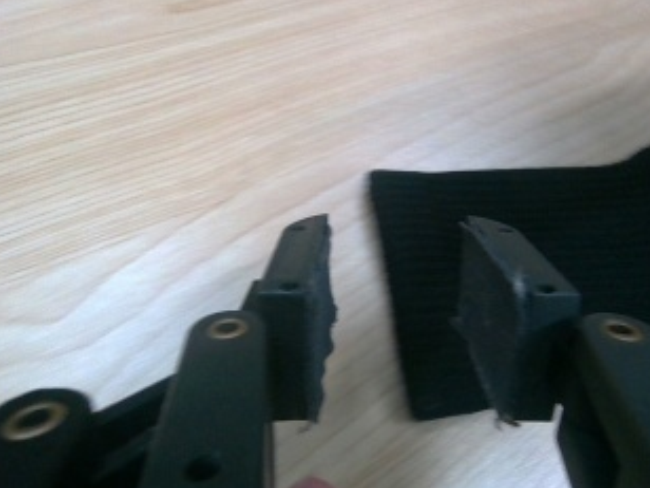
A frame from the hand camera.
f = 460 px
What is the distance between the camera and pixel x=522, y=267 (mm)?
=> about 73 millimeters
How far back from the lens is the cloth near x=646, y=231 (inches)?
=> about 5.7 inches
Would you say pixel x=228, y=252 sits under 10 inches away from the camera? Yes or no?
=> yes
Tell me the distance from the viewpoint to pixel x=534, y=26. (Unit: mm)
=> about 192 millimeters
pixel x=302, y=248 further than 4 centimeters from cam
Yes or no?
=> yes
